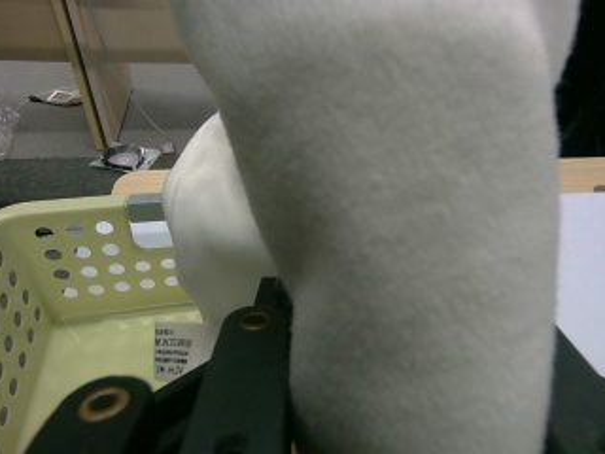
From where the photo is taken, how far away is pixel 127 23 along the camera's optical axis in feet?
4.514

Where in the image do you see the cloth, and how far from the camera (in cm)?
(401, 218), 5.1 cm

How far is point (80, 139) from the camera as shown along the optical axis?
5.550 ft

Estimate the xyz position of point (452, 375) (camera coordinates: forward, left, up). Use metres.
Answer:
(0.052, -0.019, -0.019)

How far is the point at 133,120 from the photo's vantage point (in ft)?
6.106

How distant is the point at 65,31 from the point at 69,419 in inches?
63.48

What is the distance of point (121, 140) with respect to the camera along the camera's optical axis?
1722mm

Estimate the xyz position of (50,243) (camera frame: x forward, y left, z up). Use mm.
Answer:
(234, 139, -9)

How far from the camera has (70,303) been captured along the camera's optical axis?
26.3 cm

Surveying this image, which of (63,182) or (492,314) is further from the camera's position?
(63,182)

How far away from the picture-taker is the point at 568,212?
0.393 m

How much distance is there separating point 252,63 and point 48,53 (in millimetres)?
1665

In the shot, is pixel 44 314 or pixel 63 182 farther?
pixel 63 182

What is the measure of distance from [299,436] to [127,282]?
0.735 ft

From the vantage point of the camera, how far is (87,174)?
4.997 ft

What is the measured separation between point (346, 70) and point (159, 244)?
23.0cm

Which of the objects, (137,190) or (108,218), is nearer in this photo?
(108,218)

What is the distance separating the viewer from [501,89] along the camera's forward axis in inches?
1.81
